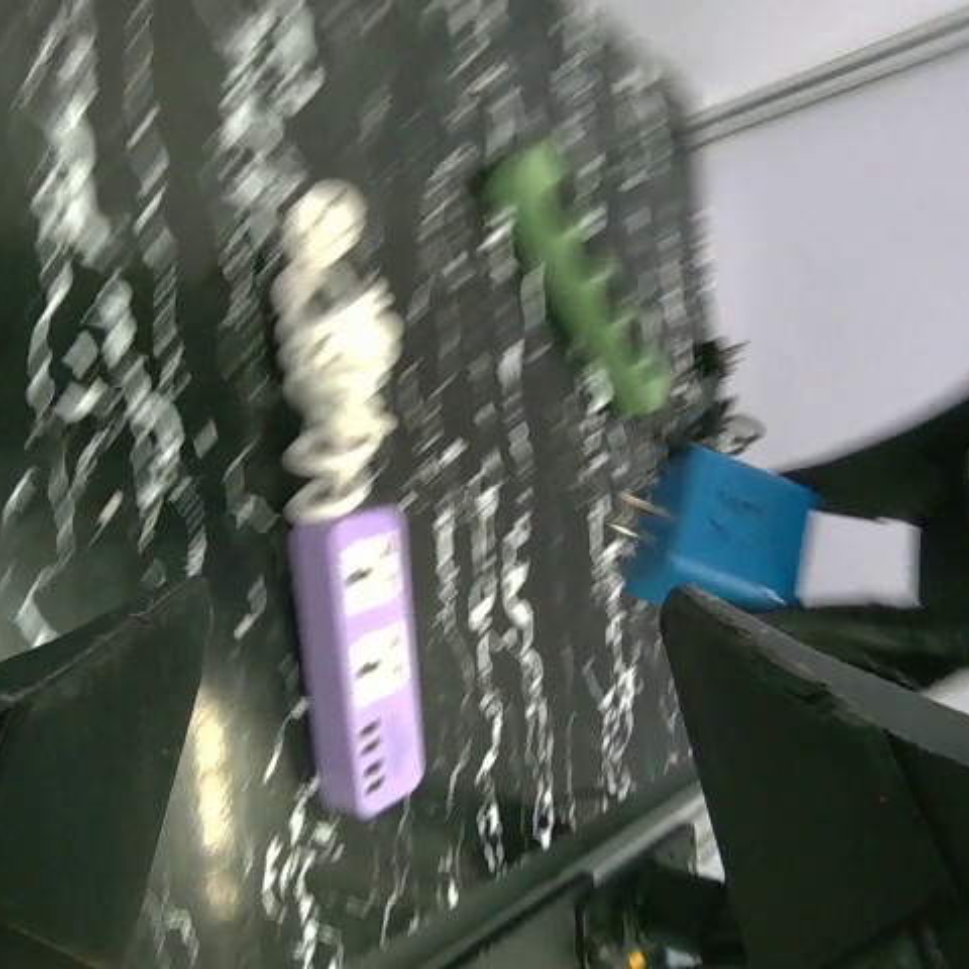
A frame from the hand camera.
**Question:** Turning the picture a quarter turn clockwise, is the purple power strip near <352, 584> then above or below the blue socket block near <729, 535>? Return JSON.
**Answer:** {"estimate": "above"}

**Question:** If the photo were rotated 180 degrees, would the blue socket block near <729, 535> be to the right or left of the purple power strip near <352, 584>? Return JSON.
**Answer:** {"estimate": "left"}

